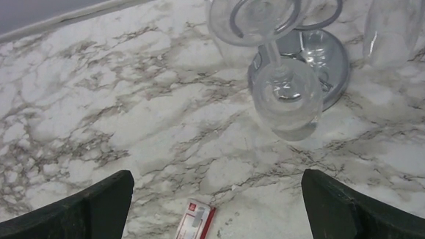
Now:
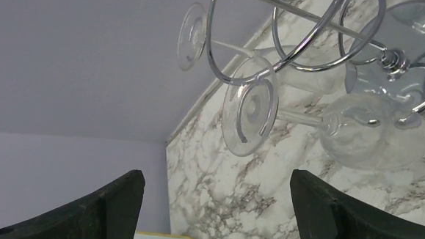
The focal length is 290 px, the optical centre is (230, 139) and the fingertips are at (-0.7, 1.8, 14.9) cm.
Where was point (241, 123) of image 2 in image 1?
[236, 16]
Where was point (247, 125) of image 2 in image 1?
[246, 23]
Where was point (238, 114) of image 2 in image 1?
[235, 7]
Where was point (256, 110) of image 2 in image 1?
[266, 11]
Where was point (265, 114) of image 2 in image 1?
[279, 21]
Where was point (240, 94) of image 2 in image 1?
out of view
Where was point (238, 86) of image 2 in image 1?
out of view
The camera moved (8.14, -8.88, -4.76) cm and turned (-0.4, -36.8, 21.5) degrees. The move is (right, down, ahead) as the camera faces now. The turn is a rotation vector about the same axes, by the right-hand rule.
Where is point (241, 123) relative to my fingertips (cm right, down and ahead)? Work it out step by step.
In image 1: (236, 16)
Lens distortion: small
Without the rotation = (236, 16) rotated by (0.4, 36.8, -21.5) degrees = (387, -43)
Disparity in y = -43 − 123 = -166 px
Pixels from centre = -43 − 139 = -182 px
Depth = (focal length × move down − pixels from centre × move ahead) ÷ disparity = (290 × (-8.88) − (-182) × (-4.76)) ÷ (-166) = (-2575.2 − 866.32) ÷ (-166) = -3441.52 ÷ (-166) = 20.7 cm
Right of the camera = (x − centre x) × depth ÷ focal length = (241 − 230) × 20.7 ÷ 290 = 0.8 cm
Down from the camera = (y − centre y) × depth ÷ focal length = (123 − 139) × 20.7 ÷ 290 = -1.1 cm
From the fingertips = (right, down, depth) − fingertips = (0.8, -1.1, 20.7) − (-0.7, 1.8, 14.9) = (1.5, -2.9, 5.8) cm
If I closed now, would that point be between the fingertips? no
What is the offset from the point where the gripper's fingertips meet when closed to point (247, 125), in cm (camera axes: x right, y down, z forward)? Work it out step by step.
In image 1: (246, 23)
Lens distortion: small
Without the rotation = (246, 23) rotated by (0.4, 36.8, -21.5) degrees = (403, -44)
Disparity in y = -44 − 125 = -169 px
Pixels from centre = -44 − 139 = -183 px
Depth = (focal length × move down − pixels from centre × move ahead) ÷ disparity = (290 × (-8.88) − (-183) × (-4.76)) ÷ (-169) = (-2575.2 − 871.08) ÷ (-169) = -3446.28 ÷ (-169) = 20.4 cm
Right of the camera = (x − centre x) × depth ÷ focal length = (247 − 230) × 20.4 ÷ 290 = 1.2 cm
Down from the camera = (y − centre y) × depth ÷ focal length = (125 − 139) × 20.4 ÷ 290 = -1.0 cm
From the fingertips = (right, down, depth) − fingertips = (1.2, -1.0, 20.4) − (-0.7, 1.8, 14.9) = (1.9, -2.8, 5.5) cm
If I closed now, would that point be between the fingertips? no
